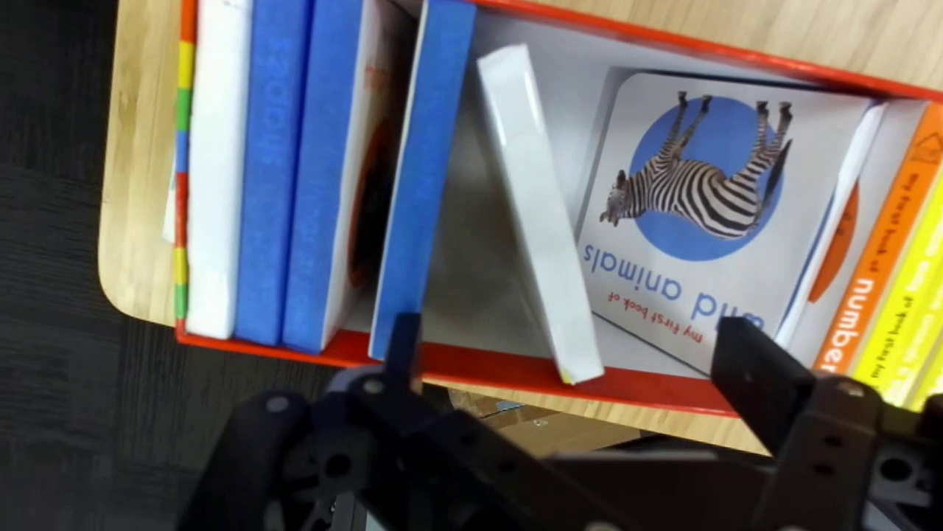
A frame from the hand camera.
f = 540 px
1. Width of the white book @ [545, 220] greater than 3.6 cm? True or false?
false
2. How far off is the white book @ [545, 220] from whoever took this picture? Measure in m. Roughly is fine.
0.15 m
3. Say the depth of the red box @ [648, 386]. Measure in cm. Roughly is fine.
18 cm
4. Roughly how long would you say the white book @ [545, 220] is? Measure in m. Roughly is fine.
0.10 m
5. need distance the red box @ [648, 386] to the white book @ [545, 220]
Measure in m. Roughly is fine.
0.07 m
